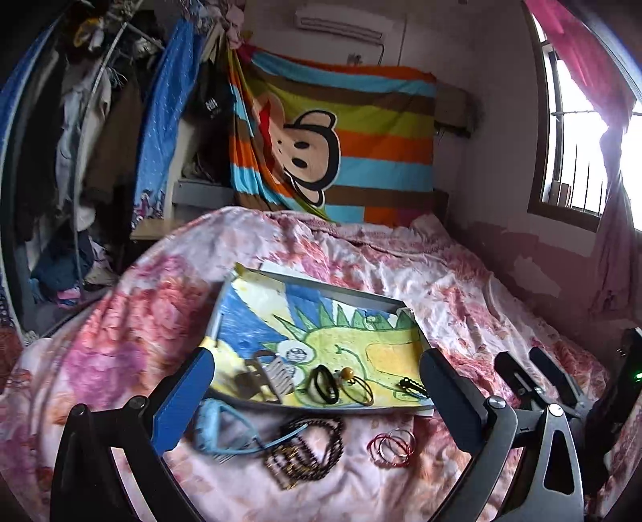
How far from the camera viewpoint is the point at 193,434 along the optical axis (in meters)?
0.194

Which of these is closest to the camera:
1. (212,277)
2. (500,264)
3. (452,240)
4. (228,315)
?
(228,315)

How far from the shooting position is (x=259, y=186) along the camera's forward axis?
1.257 meters

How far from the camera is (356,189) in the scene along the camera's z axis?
5.296 ft

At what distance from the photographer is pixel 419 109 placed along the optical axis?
1436mm

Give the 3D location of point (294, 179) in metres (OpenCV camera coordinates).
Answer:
(-0.143, -0.637, 1.469)

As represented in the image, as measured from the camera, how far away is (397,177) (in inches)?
63.16

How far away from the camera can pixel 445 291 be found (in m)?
0.840

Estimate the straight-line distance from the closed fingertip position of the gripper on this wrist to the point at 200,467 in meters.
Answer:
0.179

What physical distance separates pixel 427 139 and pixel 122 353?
2031 millimetres

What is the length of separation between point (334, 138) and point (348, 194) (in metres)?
0.403

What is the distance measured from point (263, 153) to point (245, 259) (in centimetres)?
111.5

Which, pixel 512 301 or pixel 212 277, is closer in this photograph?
pixel 212 277

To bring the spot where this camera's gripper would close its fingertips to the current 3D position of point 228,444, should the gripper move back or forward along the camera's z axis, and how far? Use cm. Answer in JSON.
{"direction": "forward", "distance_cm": 7.5}

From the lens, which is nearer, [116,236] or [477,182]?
[116,236]

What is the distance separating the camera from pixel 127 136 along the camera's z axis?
24.61 inches

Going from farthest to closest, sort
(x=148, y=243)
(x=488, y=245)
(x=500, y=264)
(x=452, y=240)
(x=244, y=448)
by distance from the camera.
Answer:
1. (x=452, y=240)
2. (x=488, y=245)
3. (x=500, y=264)
4. (x=148, y=243)
5. (x=244, y=448)

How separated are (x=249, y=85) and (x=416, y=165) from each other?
50.71 inches

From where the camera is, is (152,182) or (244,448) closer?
(244,448)

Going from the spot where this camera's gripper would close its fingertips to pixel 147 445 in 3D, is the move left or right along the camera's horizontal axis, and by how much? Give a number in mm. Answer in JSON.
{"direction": "left", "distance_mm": 46}

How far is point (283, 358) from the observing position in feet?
1.087

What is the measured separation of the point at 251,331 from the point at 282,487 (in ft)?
0.743

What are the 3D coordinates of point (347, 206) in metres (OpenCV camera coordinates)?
(0.209, -0.509, 1.644)

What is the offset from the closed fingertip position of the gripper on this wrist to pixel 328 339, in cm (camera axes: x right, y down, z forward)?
(1.8, 6.1, 26.0)

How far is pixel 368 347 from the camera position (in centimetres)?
40.4

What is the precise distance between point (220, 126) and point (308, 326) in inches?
52.94

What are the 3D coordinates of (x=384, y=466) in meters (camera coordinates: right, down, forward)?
(0.082, 0.228, 0.231)
